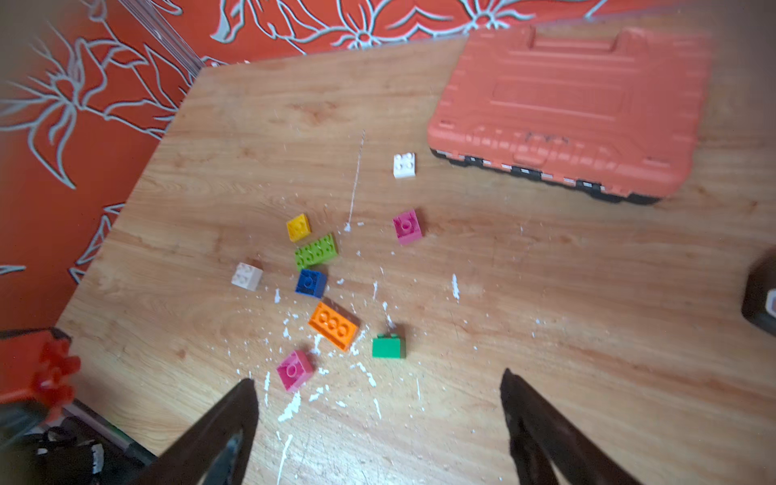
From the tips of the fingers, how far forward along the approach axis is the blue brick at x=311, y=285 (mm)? 238 mm
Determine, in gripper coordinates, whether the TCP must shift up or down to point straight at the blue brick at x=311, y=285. Down
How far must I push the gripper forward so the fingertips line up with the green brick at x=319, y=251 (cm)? 28.2 cm
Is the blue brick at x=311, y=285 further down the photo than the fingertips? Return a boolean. False
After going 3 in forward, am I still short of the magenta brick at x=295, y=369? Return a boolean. True
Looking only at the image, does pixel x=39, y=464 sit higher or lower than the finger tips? Lower
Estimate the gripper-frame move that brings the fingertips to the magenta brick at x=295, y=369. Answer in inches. 4.3 in to the left / 8.1 in down / 6.8 in forward
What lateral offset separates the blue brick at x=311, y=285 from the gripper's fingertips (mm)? 96 mm to the left
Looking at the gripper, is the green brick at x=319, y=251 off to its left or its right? Left
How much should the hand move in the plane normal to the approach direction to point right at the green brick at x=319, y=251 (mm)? 91 mm to the left / 107 mm down
